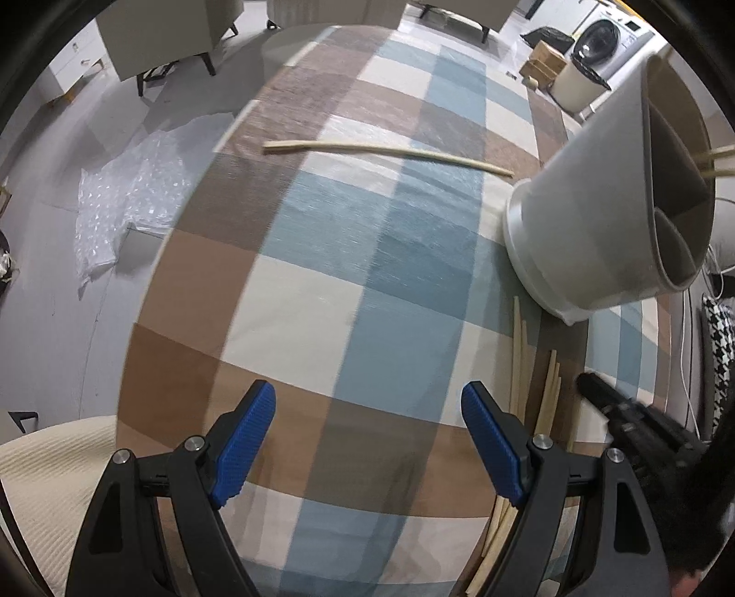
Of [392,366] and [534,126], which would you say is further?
[534,126]

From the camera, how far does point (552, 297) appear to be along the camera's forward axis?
0.154 m

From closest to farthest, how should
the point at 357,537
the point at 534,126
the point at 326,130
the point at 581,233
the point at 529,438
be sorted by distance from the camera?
the point at 529,438
the point at 581,233
the point at 357,537
the point at 326,130
the point at 534,126

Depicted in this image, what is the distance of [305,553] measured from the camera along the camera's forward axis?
12.3cm

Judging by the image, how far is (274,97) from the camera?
170 mm

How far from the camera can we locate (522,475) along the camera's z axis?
0.061 m

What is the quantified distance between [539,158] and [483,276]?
167mm

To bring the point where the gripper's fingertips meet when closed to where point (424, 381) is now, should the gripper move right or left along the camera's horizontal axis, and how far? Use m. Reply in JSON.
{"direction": "right", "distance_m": 0.032}

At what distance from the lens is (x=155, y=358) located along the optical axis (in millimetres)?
128

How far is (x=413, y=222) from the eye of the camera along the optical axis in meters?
0.170

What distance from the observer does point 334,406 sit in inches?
5.65

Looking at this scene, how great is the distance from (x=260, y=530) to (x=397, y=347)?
0.139 meters

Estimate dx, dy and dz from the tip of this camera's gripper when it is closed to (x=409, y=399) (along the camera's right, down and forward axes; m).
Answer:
(0.023, 0.013, 0.021)

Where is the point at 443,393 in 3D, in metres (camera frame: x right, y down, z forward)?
(0.043, 0.046, 0.155)

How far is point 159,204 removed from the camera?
432mm

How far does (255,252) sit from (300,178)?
56mm

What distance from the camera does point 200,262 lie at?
142 mm

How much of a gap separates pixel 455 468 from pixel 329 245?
15.3 cm

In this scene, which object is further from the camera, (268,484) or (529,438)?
(268,484)

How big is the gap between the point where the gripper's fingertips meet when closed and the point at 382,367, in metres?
0.023

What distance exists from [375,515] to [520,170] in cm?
28.5

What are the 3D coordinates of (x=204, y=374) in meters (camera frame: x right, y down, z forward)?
(-0.089, 0.033, 0.133)

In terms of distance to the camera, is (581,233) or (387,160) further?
(387,160)

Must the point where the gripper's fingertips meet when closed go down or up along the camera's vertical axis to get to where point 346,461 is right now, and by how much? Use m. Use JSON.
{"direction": "down", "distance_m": 0.046}

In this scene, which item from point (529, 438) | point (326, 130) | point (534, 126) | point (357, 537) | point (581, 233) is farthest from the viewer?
point (534, 126)

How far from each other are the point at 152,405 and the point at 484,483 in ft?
0.693

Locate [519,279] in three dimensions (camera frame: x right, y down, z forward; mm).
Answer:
(107, -23, 178)
